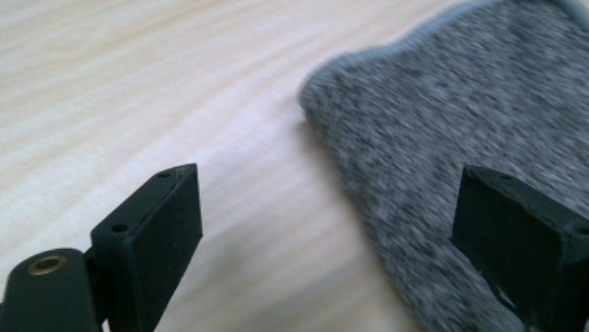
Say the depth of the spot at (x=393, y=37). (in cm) 15.8 cm
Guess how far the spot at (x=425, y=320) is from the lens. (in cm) 10.9 cm
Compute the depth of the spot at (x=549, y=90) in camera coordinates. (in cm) 13.5 cm
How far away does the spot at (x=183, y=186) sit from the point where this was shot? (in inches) 3.3 in
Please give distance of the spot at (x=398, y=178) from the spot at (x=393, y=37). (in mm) 82 mm
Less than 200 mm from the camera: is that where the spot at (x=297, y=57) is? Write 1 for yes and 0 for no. 1
